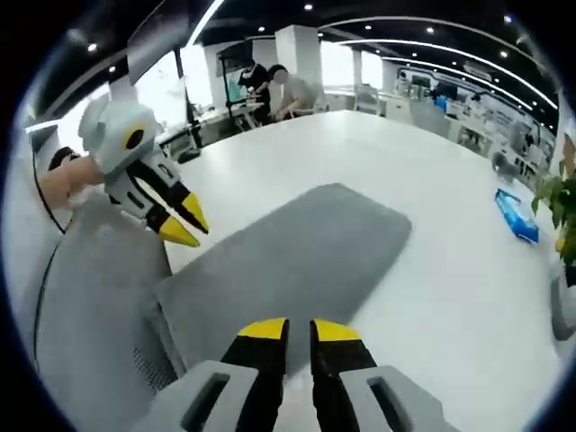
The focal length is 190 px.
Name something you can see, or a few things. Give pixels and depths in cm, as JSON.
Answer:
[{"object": "counter", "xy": [431, 180], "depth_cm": 36.7}, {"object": "towel", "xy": [288, 260], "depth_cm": 23.8}]

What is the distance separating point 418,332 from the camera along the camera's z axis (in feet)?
0.485

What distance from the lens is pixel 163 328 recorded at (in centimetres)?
16.6

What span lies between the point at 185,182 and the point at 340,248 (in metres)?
0.450

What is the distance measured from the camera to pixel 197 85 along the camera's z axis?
264.5 cm

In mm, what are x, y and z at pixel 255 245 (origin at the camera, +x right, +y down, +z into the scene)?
(-57, 25, 263)

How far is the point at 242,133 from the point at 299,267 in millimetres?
755

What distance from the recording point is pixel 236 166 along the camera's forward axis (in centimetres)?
48.2

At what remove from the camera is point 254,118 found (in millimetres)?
2074

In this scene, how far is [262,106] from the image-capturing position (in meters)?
2.036

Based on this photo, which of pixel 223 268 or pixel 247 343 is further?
pixel 223 268

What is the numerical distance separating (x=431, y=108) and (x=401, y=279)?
1586mm

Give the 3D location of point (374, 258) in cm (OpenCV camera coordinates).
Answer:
(10.0, 3.9, 22.2)

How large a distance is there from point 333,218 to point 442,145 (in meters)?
0.758

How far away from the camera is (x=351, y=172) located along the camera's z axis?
398 millimetres

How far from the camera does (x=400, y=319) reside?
6.47 inches

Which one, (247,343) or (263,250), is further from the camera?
(263,250)

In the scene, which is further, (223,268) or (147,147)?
(223,268)
